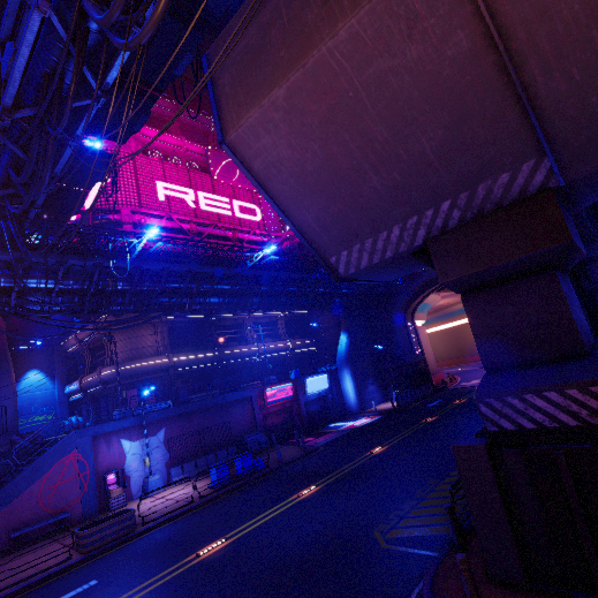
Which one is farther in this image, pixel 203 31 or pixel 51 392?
pixel 51 392

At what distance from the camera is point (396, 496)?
1399 cm

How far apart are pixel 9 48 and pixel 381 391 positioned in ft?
129

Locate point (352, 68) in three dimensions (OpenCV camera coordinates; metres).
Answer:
(1.03, -4.49, 7.10)

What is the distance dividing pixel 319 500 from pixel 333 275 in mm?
10027

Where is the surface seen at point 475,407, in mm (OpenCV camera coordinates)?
(13073, 8005, 27617)

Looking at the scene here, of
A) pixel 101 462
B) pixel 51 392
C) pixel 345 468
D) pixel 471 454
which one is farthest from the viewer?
pixel 51 392

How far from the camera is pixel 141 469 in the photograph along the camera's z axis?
22.7 meters

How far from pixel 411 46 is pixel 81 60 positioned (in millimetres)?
8049

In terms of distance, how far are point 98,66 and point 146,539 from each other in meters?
17.4

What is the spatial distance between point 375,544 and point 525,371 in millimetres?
6711

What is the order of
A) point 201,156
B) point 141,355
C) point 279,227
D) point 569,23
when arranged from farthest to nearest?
point 279,227 → point 201,156 → point 141,355 → point 569,23

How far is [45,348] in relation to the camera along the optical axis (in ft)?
123

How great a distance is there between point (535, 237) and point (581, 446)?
4.03 metres

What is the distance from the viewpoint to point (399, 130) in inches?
300

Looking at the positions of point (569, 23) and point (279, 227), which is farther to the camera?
point (279, 227)

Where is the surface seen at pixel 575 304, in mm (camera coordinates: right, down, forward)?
(6314, 122, 8477)

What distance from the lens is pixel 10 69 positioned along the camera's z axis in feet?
33.3

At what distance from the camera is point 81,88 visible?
10.6m

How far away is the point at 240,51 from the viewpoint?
28.4ft

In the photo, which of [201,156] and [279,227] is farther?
[279,227]

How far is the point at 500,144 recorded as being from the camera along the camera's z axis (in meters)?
7.20

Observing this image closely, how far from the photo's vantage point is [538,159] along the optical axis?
7.17 meters
